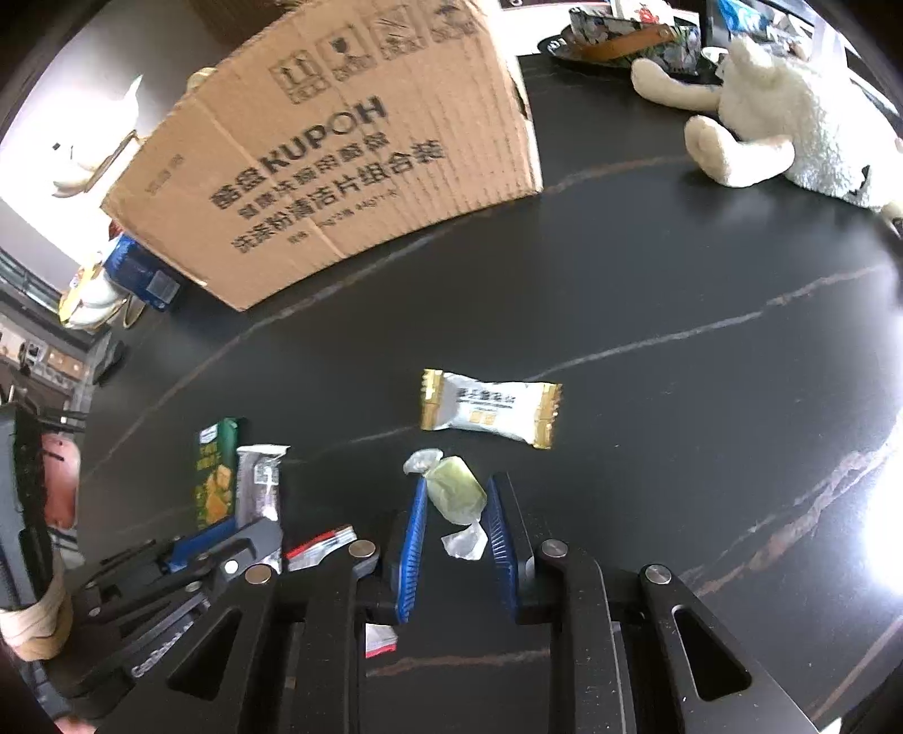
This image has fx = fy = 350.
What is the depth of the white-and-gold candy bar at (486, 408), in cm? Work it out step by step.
True size ≈ 5.8 cm
Endpoints: (420, 401), (556, 417)
Apparent size = √((556 - 420)² + (417 - 401)²) = 137 px
Depth = focal length · true size / apparent size = 350 · 5.8 / 137 = 14.8 cm
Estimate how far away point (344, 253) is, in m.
0.200
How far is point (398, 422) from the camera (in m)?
0.158
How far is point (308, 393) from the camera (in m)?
0.182
